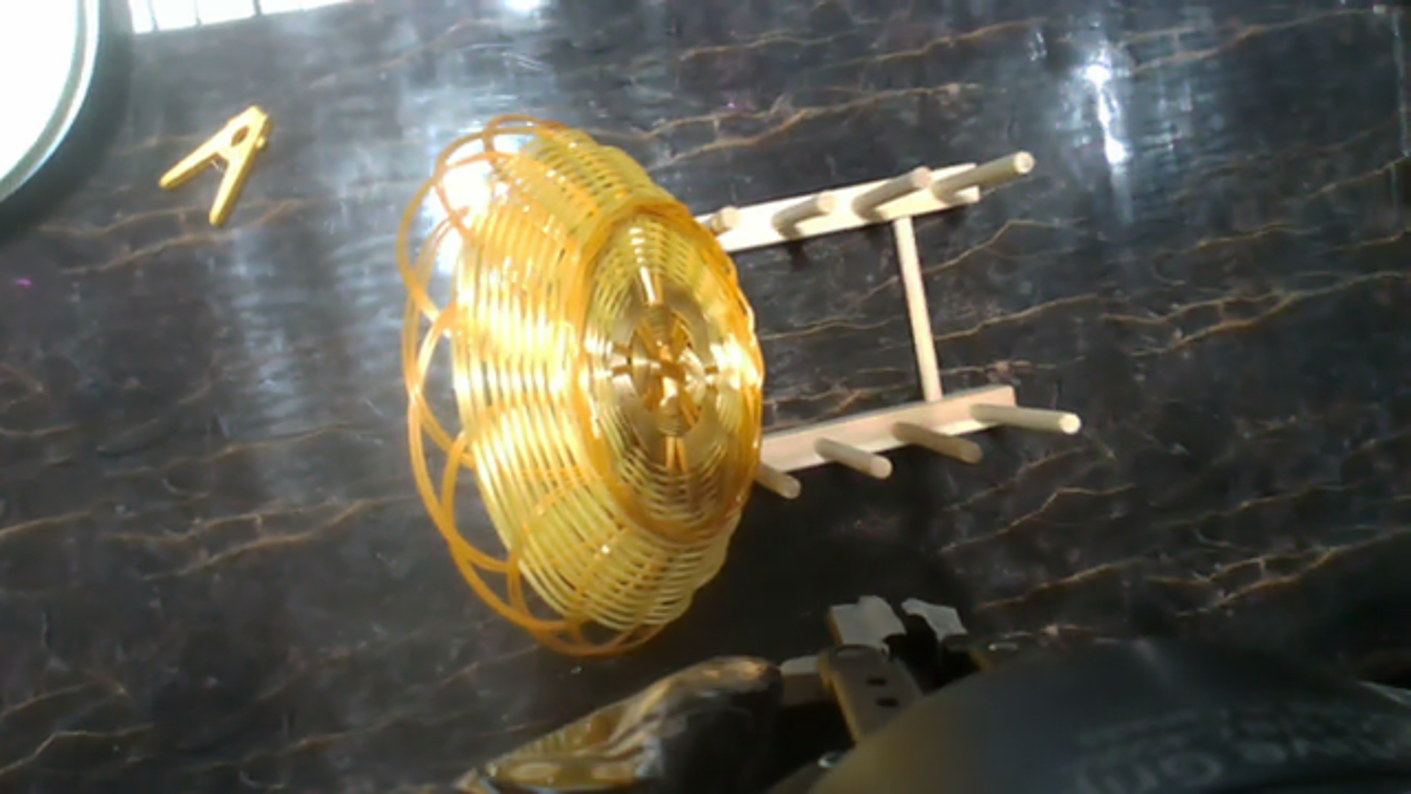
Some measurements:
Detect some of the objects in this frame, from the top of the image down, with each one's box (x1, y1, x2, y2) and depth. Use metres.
1. white round plate: [0, 0, 101, 201], 0.452 m
2. yellow clothespin: [159, 106, 271, 227], 0.474 m
3. yellow wicker basket: [399, 117, 763, 655], 0.339 m

